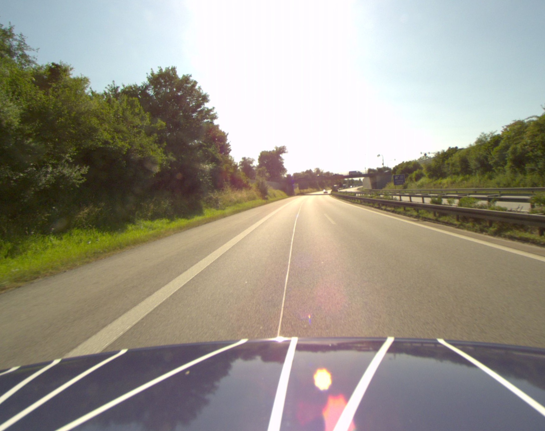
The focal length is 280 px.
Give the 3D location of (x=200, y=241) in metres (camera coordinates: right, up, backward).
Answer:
(-2.47, -0.87, -10.30)

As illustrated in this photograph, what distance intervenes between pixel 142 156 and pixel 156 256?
11.0 meters

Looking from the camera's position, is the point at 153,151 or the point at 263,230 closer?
the point at 263,230

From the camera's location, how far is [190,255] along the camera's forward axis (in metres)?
8.06

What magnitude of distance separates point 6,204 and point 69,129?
3667 millimetres

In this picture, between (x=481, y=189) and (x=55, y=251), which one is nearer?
(x=55, y=251)

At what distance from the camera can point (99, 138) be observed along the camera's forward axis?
1381cm

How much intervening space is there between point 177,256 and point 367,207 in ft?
66.9

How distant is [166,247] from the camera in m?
9.28

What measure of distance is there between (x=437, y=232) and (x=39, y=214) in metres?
14.6

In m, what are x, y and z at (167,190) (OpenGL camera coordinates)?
(-9.18, 2.28, -26.14)

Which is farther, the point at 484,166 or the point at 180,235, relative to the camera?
the point at 484,166

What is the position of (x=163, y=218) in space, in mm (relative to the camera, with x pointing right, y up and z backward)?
(-6833, -131, -18743)

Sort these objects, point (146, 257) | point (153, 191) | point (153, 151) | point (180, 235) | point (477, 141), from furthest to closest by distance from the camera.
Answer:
point (477, 141)
point (153, 191)
point (153, 151)
point (180, 235)
point (146, 257)

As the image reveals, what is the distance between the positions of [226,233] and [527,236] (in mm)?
10041

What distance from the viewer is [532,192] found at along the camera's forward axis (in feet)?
70.0

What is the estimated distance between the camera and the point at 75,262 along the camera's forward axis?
7.71 meters

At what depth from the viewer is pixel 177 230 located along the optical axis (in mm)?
13198

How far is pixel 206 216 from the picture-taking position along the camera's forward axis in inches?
881

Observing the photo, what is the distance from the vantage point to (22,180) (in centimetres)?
1064

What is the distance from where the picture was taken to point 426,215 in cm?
1408

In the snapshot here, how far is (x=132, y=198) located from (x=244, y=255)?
12.8 m

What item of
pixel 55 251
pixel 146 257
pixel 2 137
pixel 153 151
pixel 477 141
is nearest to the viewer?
pixel 146 257
